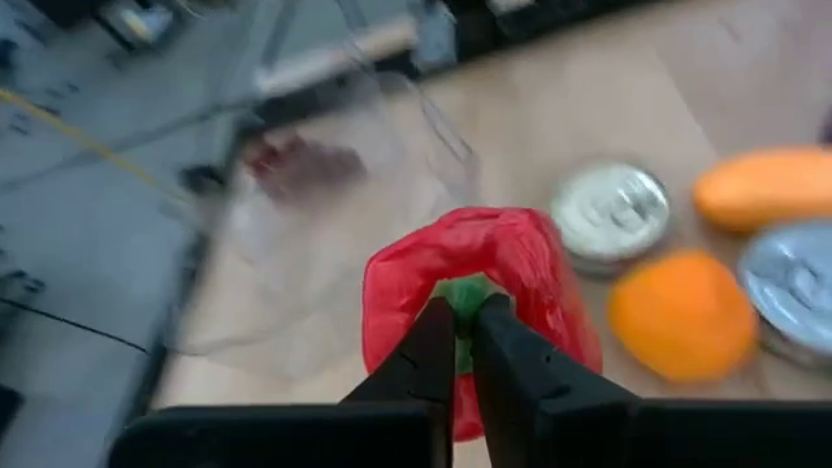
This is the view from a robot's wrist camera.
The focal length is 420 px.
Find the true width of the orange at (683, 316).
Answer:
66 millimeters
